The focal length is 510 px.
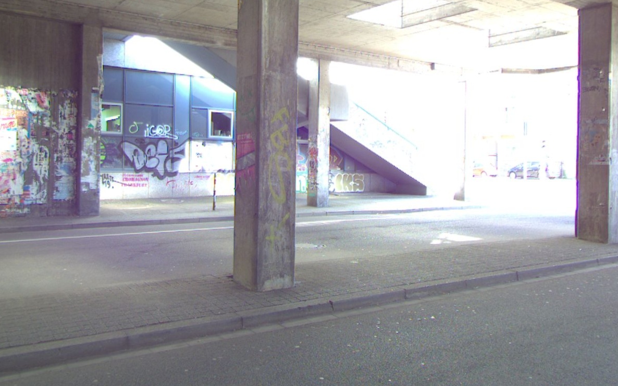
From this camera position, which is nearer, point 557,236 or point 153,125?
point 557,236

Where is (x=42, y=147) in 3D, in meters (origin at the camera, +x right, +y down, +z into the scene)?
(-6.18, -1.01, 11.31)

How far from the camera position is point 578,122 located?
32.0 ft

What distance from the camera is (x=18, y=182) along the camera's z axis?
36.5 ft

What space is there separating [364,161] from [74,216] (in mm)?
13114

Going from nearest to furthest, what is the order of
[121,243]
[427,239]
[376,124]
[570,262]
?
[570,262] < [121,243] < [427,239] < [376,124]

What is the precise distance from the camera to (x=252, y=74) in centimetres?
513

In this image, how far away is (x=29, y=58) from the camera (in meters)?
11.0

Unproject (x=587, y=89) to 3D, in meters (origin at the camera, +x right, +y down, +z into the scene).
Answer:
(4.92, -1.79, 9.59)

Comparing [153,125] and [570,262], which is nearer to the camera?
[570,262]

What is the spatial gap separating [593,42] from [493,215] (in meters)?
5.58

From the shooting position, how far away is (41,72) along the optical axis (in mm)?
11185

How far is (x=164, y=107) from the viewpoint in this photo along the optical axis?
16.6 m

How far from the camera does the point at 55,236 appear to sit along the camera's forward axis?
29.6ft

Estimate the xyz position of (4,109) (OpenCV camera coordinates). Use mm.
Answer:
(-6819, -1795, 10811)

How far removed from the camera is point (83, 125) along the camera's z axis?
38.4 feet

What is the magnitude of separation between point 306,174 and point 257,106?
436 inches

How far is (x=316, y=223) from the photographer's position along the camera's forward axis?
11.6 m

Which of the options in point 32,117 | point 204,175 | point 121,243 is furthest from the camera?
point 204,175

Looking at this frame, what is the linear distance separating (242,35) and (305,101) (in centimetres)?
1101

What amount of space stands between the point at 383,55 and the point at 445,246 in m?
10.8

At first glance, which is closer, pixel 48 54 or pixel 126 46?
pixel 48 54

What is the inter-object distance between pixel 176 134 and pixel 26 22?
21.7 ft
